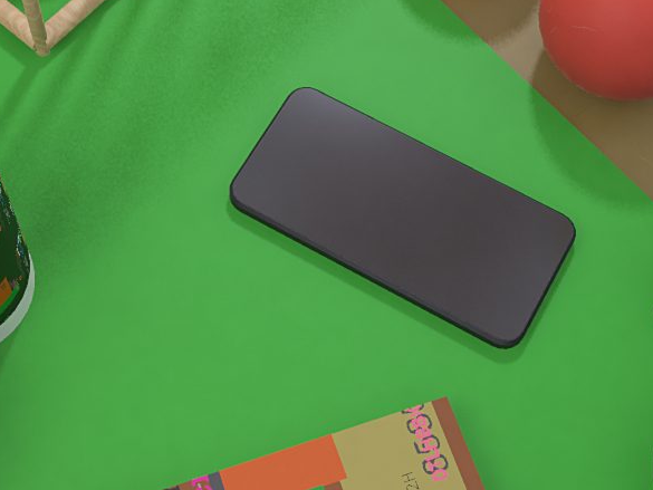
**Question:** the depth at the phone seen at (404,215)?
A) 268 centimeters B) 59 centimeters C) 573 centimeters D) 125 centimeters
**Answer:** B

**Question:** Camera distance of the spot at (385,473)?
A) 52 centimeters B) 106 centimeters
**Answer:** A

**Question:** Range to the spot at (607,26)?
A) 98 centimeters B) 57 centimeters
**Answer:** B

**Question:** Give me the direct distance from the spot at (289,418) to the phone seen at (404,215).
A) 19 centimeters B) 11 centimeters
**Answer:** B

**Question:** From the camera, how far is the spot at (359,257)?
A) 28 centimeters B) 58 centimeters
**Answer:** B

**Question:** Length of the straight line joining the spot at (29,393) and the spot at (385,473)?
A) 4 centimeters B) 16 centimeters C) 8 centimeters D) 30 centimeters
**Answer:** B

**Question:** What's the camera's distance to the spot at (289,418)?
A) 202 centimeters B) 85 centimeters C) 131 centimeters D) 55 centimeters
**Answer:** D

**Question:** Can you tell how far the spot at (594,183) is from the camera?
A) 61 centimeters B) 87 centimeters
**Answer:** A

